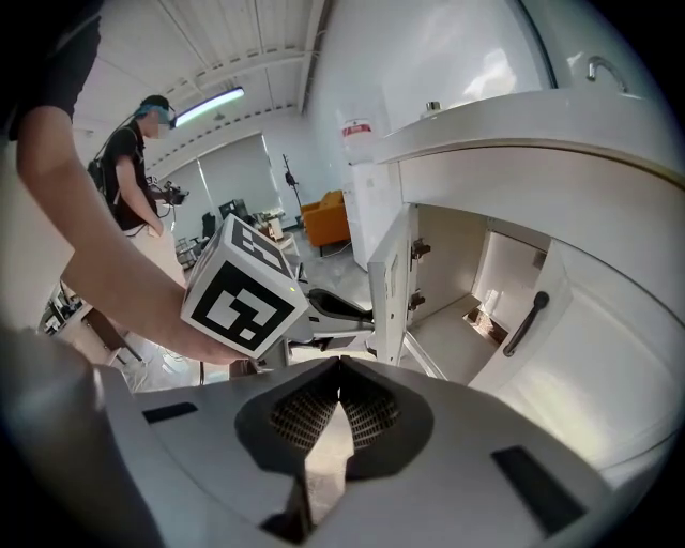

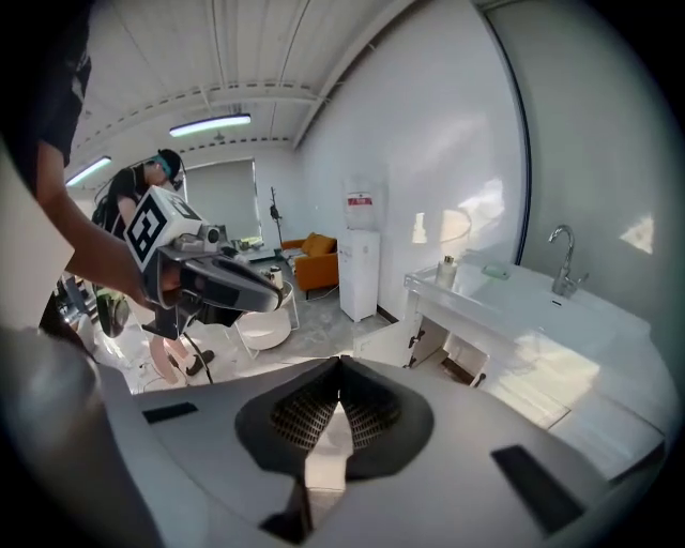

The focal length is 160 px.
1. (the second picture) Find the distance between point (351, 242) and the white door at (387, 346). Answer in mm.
933
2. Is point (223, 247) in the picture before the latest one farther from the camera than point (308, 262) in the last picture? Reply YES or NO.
NO.
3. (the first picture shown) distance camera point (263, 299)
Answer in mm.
93
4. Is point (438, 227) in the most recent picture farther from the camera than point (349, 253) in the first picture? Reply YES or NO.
NO.
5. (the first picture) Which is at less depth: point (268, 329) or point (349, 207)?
point (268, 329)
